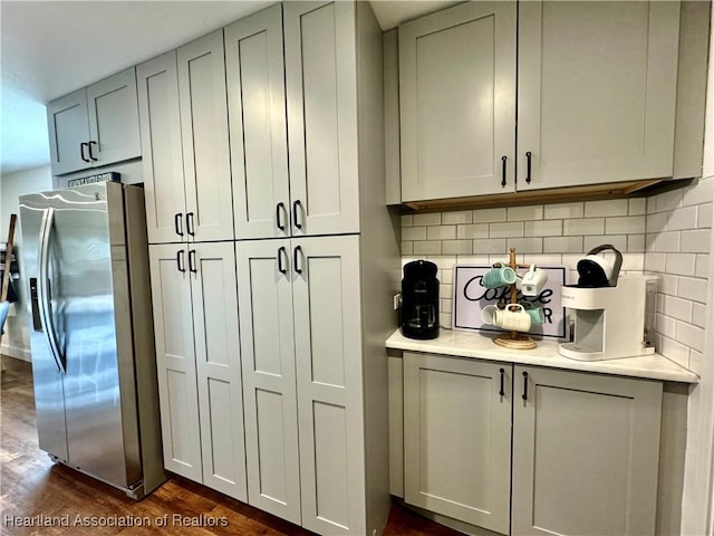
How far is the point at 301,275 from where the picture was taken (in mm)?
1368

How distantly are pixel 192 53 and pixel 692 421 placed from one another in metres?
2.63

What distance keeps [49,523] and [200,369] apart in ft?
3.64

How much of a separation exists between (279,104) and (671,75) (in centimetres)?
150

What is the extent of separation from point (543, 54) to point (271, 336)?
1.69 meters

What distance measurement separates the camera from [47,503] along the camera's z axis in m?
1.76

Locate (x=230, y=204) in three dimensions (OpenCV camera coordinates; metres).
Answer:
(-0.63, -0.31, 1.51)

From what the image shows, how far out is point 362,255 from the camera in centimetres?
126

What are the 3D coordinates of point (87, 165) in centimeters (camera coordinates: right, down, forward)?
(-174, -66, 196)

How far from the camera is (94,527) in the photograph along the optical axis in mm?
1581

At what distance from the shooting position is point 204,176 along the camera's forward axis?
5.15 feet

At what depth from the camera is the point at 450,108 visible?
141cm

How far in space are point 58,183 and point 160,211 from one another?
1106 mm

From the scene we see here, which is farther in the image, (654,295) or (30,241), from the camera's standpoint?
(30,241)

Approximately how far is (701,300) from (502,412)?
81cm

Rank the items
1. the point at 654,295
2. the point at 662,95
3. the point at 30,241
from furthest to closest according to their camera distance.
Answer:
1. the point at 30,241
2. the point at 654,295
3. the point at 662,95

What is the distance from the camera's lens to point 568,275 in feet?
4.91

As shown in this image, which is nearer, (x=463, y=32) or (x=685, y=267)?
(x=685, y=267)

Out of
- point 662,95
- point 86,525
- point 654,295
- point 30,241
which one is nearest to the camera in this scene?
point 662,95

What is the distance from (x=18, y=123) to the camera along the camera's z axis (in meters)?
2.39

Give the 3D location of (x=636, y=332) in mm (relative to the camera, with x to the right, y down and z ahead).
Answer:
(1126, 259, 1227)

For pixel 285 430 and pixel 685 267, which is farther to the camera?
pixel 285 430

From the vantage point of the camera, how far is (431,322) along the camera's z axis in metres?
1.55
